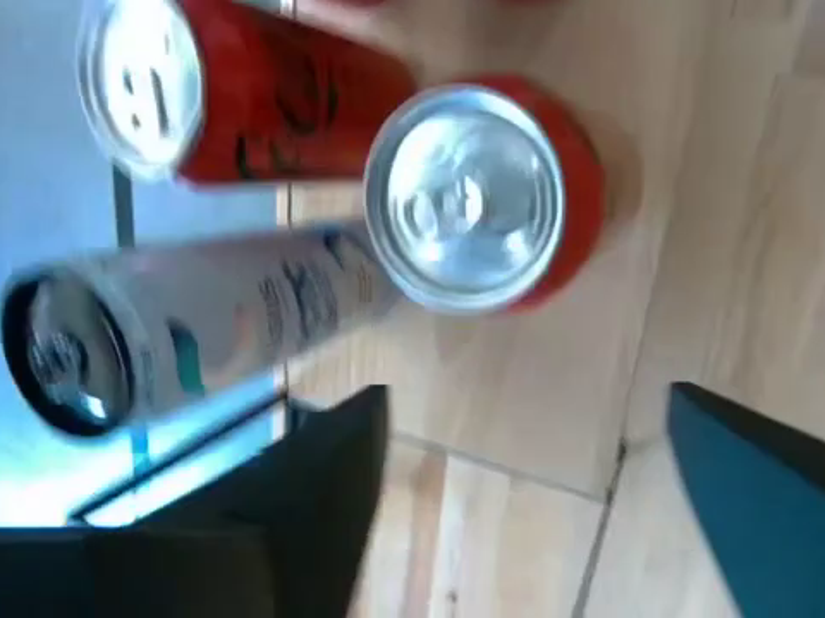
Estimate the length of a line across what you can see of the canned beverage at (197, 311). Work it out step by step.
Physical span ≈ 4.9 cm
Endpoints: (175, 245), (223, 389)
Apparent span = sqrt((223 - 175)^2 + (389 - 245)^2) = 152 px
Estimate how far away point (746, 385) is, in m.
0.282
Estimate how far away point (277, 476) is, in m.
0.068
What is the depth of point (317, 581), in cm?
7.2
